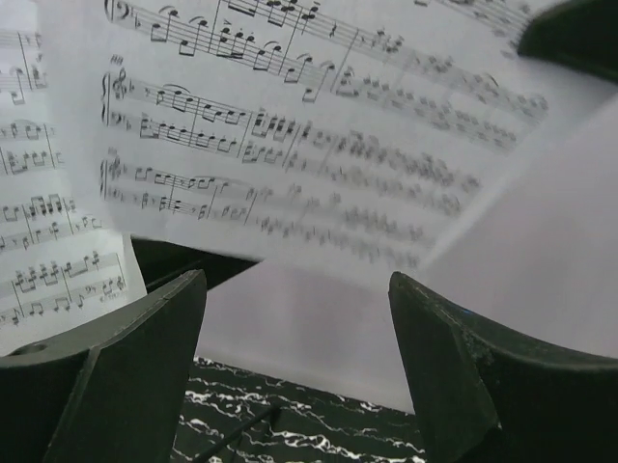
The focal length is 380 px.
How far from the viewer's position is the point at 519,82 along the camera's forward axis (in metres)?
0.151

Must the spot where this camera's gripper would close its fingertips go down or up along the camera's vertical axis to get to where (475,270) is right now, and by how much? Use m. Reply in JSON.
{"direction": "down", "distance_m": 0.039}

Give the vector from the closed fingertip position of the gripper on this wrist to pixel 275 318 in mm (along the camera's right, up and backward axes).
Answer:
(-51, -152, -615)

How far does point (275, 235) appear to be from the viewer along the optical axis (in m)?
0.208

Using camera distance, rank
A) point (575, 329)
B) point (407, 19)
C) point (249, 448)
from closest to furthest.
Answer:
point (407, 19), point (575, 329), point (249, 448)

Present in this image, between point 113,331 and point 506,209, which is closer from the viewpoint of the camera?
point 113,331

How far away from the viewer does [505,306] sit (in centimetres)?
60.6

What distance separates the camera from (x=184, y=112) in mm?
159

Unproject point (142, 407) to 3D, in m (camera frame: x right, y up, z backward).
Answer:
(-0.038, -0.042, -0.090)

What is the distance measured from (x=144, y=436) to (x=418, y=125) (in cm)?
15.4

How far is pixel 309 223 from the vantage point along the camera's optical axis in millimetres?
204

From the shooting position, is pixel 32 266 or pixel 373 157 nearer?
pixel 373 157

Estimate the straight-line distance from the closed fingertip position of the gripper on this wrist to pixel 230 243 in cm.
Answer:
7.0

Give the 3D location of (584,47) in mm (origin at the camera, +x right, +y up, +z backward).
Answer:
(104, 69, -138)

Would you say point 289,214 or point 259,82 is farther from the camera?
point 289,214

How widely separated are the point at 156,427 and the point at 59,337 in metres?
0.036

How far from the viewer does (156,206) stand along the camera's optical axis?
0.190 metres

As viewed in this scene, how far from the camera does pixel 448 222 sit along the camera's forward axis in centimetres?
20.3

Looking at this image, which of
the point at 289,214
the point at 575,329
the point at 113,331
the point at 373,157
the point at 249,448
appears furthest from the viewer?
the point at 249,448

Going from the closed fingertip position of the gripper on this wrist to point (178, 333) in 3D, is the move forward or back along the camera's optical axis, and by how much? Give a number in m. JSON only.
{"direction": "back", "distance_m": 0.034}

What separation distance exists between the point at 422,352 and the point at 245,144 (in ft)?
0.372

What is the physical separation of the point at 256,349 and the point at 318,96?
743 millimetres

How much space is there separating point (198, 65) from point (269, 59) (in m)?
0.028

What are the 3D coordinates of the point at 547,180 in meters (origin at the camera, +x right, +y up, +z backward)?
(0.338, 0.074, -0.516)

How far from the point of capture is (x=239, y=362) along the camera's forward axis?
841mm

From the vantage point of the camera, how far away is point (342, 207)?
0.199 m
